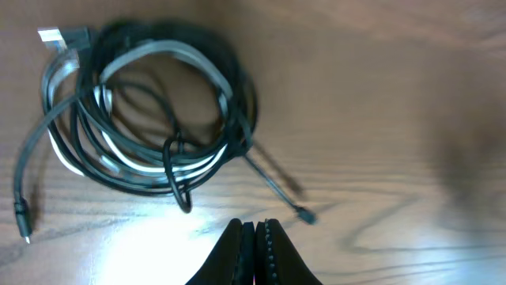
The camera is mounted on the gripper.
How far forward must the end effector still travel before its fingertips draw level with the small plug located at [21, 210]? Use a full sentence.
Along where the gripper points, the separation between its tips and the small plug located at [21, 210] is 70 millimetres.
In order to align with the small plug located at [21, 210], should the arm translate left or right? Use a full sentence.
To line up with the small plug located at [21, 210], the gripper must shift left.
